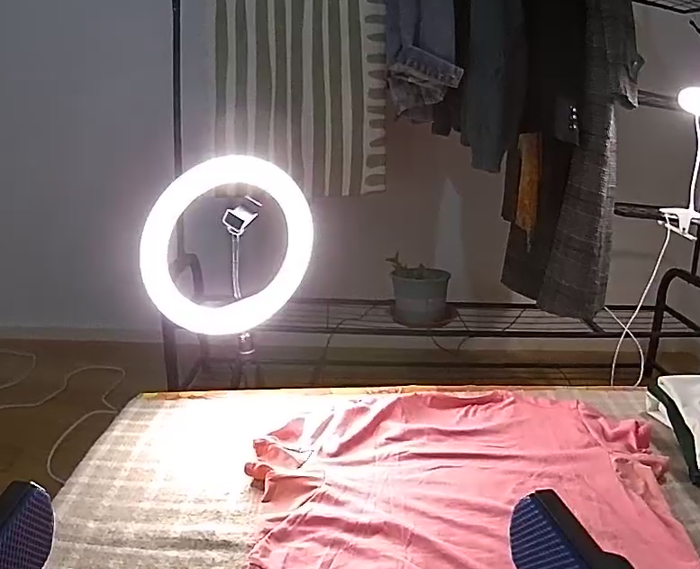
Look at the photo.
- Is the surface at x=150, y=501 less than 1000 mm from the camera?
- Yes.
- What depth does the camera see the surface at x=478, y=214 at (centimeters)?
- Roughly 173.8 cm.
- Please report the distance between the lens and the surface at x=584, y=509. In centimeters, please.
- Roughly 52.8 cm.
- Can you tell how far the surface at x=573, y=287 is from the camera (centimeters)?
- Roughly 116.3 cm.
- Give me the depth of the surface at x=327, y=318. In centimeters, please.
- Roughly 141.6 cm.
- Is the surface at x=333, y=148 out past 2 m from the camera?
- No.
